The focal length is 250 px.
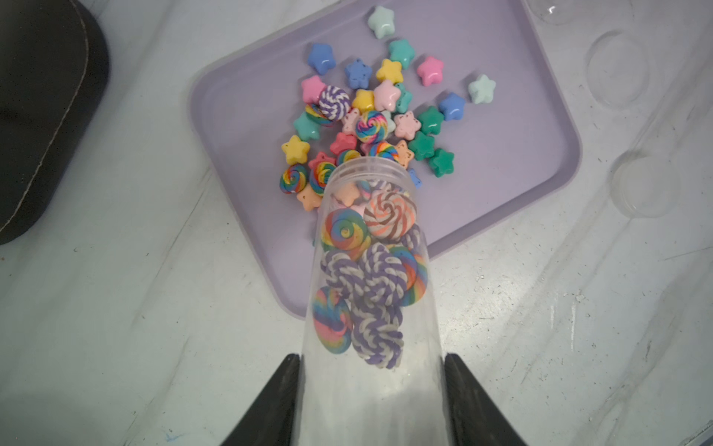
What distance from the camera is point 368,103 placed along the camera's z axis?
0.207 meters

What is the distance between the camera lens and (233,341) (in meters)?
0.219

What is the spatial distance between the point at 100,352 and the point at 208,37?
0.865 feet

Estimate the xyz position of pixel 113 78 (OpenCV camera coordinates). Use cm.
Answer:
(-21.0, -11.2, 20.6)

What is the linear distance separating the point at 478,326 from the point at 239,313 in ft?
0.718

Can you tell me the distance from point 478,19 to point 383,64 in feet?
0.337

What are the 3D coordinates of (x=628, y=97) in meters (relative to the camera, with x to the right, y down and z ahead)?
(0.255, -0.117, 0.246)

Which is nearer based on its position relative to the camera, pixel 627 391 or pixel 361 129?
pixel 361 129

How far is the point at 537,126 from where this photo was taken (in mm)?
237

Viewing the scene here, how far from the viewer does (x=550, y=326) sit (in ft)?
0.803

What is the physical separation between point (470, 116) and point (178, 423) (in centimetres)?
36.3

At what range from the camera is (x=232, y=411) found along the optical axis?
221 mm

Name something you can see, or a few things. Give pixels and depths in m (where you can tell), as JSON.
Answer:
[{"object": "clear plastic jar", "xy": [370, 390]}, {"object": "lilac tray", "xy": [520, 154], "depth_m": 0.236}]

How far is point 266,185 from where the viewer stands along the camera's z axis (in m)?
0.213

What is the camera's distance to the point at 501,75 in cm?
23.2

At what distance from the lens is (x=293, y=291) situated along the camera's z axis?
0.219m

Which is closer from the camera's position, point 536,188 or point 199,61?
point 199,61
